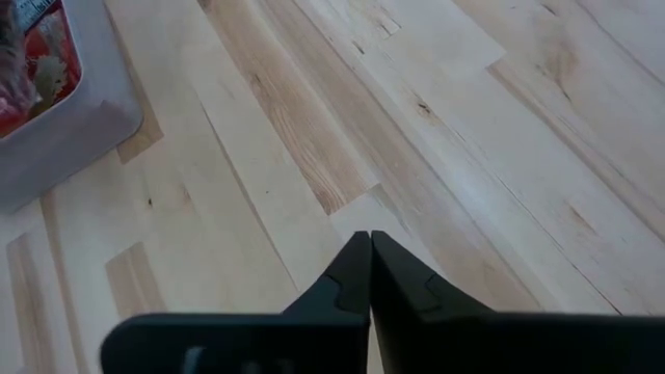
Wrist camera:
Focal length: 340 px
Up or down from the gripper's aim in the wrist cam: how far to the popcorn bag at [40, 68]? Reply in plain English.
Move 5.2 cm up.
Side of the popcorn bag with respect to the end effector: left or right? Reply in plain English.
For the popcorn bag, it's left.
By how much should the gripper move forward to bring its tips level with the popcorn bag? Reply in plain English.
Estimated 19.0 cm.
